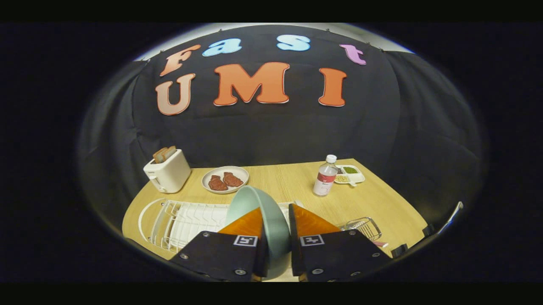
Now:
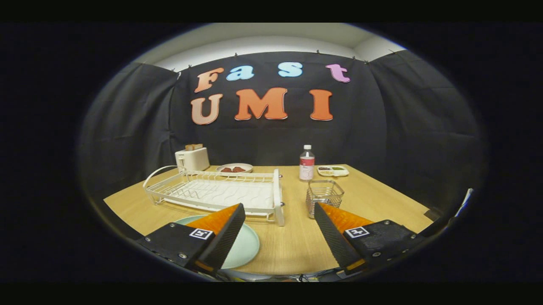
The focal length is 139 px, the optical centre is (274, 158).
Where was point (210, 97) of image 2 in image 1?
[179, 79]
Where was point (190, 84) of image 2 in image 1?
[156, 68]
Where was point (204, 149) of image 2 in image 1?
[179, 152]
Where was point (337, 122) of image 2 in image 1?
[350, 109]
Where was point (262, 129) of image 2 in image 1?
[253, 116]
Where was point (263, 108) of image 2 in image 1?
[255, 88]
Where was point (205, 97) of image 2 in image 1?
[172, 79]
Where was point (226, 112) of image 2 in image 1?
[201, 97]
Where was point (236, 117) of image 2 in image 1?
[215, 103]
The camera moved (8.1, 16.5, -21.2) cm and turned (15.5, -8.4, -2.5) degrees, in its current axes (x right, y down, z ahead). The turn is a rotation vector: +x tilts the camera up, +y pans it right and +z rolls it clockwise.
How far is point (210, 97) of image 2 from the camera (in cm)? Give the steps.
Same point in image 1: (179, 79)
Lens distortion: too large to triangulate
Depth ≈ 85.5 cm
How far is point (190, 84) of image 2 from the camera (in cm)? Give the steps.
Same point in image 1: (156, 68)
Lens distortion: too large to triangulate
Depth ≈ 84.9 cm
